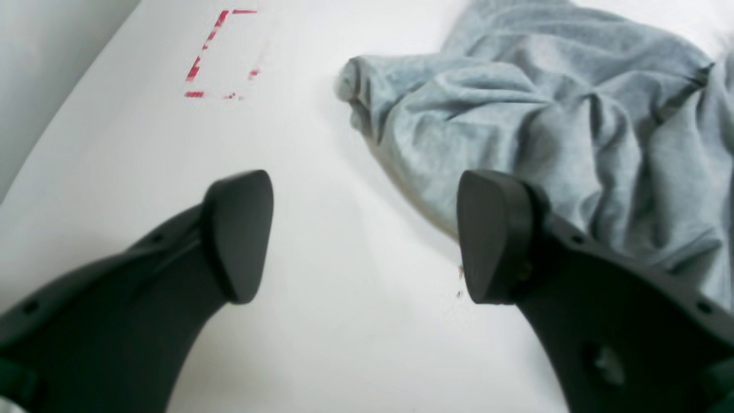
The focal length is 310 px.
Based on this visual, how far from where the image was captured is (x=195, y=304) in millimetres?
74

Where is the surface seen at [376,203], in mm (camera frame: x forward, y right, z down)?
(246, 3, -5)

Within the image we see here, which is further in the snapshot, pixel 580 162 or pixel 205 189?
pixel 205 189

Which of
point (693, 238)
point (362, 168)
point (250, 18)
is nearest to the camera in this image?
point (693, 238)

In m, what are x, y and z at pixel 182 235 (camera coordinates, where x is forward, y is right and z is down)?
(0.073, -0.045, 0.006)

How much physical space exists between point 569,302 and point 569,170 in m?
0.15

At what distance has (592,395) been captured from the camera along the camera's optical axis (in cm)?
6.3

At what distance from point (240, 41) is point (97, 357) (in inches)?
16.12

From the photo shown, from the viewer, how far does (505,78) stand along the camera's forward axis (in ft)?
0.78

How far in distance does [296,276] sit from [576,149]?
0.666 ft

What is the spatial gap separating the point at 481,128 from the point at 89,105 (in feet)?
1.40

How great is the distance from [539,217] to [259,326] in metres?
0.20

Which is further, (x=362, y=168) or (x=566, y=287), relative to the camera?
(x=362, y=168)

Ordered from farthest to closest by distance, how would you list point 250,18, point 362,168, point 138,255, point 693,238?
point 250,18 > point 362,168 > point 693,238 > point 138,255

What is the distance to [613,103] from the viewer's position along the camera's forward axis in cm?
21.0

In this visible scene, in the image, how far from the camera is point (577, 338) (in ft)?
0.22

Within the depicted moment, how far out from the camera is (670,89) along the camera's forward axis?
0.25m

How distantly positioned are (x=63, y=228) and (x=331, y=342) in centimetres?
26.4

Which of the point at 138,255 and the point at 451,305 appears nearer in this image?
the point at 138,255

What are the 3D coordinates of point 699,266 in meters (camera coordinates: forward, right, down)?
(0.175, 0.187, 0.032)

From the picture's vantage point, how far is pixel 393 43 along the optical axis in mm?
336

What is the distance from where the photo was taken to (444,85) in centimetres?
23.8

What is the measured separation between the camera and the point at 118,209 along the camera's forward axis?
0.889 ft
